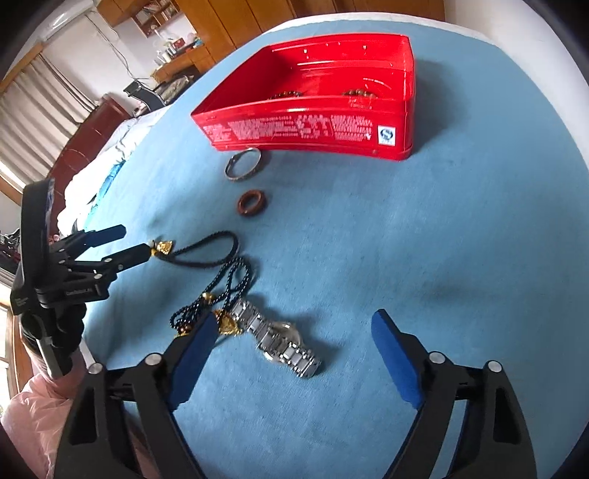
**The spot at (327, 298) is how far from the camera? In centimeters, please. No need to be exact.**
16 centimeters

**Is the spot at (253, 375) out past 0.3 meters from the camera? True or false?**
false

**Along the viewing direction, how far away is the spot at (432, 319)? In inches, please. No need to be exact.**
5 inches

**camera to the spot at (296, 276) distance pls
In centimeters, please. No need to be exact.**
17 centimeters

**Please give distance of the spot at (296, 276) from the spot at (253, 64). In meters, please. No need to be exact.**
0.35 meters

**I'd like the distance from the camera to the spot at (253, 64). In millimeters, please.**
274 millimeters

